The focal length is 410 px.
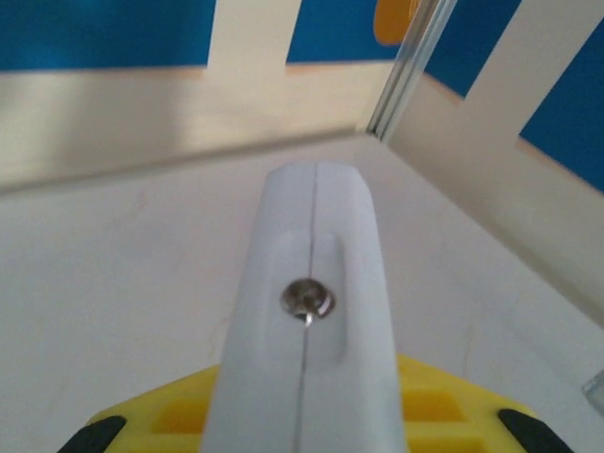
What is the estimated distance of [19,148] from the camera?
45.0 centimetres

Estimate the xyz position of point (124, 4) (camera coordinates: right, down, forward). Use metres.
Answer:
(-0.183, -0.228, 0.413)

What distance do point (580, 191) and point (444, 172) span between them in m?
0.223

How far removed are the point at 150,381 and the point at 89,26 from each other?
34.9 centimetres

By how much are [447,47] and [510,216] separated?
30.5cm

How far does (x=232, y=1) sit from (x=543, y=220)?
0.553m

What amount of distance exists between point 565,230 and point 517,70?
0.837 ft

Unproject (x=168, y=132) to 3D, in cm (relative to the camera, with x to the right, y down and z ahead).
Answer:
(-18.1, -12.7, 55.2)

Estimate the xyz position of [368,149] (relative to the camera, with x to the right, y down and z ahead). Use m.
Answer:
(0.120, -0.139, 0.735)

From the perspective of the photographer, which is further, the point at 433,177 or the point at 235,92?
the point at 433,177

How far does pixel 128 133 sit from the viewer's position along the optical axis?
51.7 centimetres

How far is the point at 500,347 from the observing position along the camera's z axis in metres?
0.483

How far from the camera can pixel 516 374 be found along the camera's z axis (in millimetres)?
461

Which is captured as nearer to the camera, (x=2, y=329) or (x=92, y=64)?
(x=2, y=329)

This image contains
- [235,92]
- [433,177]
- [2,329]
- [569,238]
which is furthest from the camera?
[433,177]

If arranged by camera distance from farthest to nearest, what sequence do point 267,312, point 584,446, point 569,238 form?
point 569,238 → point 584,446 → point 267,312

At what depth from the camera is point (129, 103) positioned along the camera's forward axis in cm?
49.0

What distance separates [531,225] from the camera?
0.659 meters

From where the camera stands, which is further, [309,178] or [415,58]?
[415,58]

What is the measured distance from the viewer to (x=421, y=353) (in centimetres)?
44.6

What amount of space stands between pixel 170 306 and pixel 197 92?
0.286 meters

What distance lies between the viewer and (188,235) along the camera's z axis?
47.5 centimetres

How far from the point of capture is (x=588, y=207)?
1.937ft
